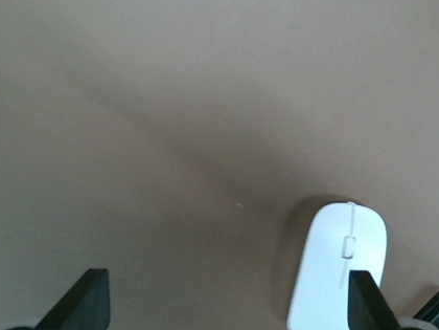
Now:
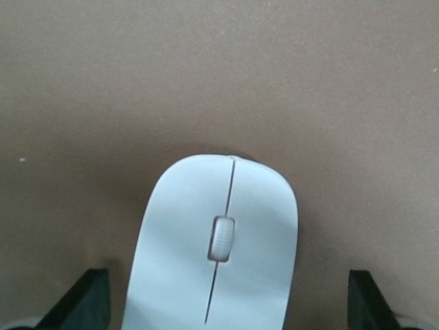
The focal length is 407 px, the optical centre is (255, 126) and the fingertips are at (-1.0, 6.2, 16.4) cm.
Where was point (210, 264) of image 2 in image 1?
[342, 260]
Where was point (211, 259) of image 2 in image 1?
[343, 257]
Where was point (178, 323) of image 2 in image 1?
[325, 289]
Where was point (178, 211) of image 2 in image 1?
[325, 233]
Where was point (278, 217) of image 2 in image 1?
[377, 237]
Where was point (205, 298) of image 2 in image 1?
[339, 276]
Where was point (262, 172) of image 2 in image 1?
[368, 212]
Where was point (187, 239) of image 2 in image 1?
[330, 247]
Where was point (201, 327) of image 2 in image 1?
[337, 291]
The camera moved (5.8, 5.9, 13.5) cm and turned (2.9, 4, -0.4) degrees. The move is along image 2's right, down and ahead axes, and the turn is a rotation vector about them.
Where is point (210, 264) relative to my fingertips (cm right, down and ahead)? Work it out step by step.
In image 1: (342, 260)
Lens distortion: small
Corrected for the turn = (342, 260) rotated by (-2.9, -4, 0.4) degrees = (313, 282)
Shift in x = 313 - 210 = 103 px
Pixels from centre = 313 - 255 = 58 px
Depth = (focal length · move right - pixels from centre · move ahead) / shift = (407 · 5.8 - 58 · 13.5) / 103 = (2360.6 - 783) / 103 = 1577.6 / 103 = 15.3 cm
Right of the camera = (x - centre x) · depth / focal length = (210 - 255) · 15.3 / 407 = -1.7 cm
Down from the camera = (y - centre y) · depth / focal length = (264 - 126) · 15.3 / 407 = 5.2 cm
Offset = (right, down, depth) - fingertips = (-1.7, 5.2, 15.3) - (-1.0, 6.2, 16.4) = (-0.7, -1.0, -1.1) cm
Between the fingers? maybe
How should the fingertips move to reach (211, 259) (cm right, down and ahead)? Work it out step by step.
In image 1: (343, 257)
Lens distortion: small
Corrected for the turn = (343, 257) rotated by (-2.9, -4, 0.4) degrees = (314, 279)
Shift in x = 314 - 211 = 103 px
Pixels from centre = 314 - 255 = 59 px
Depth = (focal length · move right - pixels from centre · move ahead) / shift = (407 · 5.8 - 59 · 13.5) / 103 = (2360.6 - 796.5) / 103 = 1564.1 / 103 = 15.2 cm
Right of the camera = (x - centre x) · depth / focal length = (211 - 255) · 15.2 / 407 = -1.6 cm
Down from the camera = (y - centre y) · depth / focal length = (259 - 126) · 15.2 / 407 = 5.0 cm
Offset = (right, down, depth) - fingertips = (-1.6, 5.0, 15.2) - (-1.0, 6.2, 16.4) = (-0.6, -1.2, -1.2) cm
Between the fingers? maybe
